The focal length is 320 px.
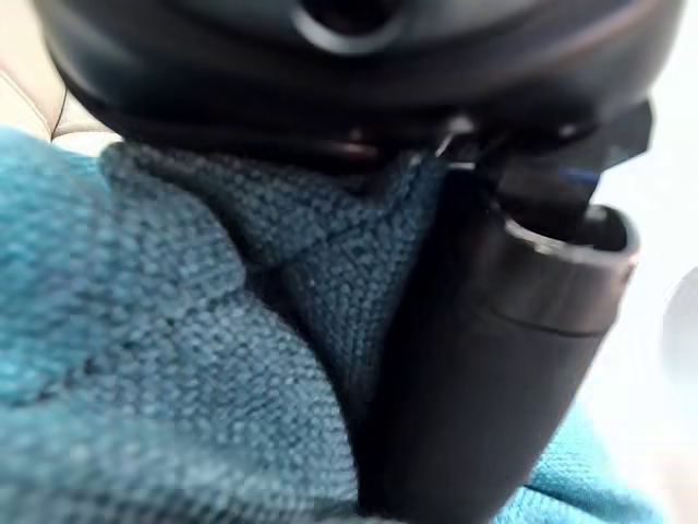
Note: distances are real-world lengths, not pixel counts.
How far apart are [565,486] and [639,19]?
94mm

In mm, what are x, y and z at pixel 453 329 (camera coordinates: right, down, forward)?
(15, 8, 54)

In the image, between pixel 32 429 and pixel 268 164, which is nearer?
pixel 32 429

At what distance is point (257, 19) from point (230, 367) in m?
0.05

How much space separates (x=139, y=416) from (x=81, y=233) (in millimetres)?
24

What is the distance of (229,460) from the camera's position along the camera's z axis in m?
0.05

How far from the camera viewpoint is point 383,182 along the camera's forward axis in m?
0.05

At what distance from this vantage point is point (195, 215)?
0.05m

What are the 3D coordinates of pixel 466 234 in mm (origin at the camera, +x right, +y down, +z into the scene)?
(16, -7, 51)

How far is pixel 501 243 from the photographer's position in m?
0.05

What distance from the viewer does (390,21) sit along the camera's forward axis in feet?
0.12

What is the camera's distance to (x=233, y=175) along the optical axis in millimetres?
52

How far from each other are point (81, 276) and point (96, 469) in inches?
0.88

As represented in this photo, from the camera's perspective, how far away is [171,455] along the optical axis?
41 mm

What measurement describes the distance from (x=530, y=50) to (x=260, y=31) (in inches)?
1.31

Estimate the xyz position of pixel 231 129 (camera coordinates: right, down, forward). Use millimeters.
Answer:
(-21, -24, 52)

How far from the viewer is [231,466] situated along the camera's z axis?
45 millimetres

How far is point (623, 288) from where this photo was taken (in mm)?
51

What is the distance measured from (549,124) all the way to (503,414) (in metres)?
0.05
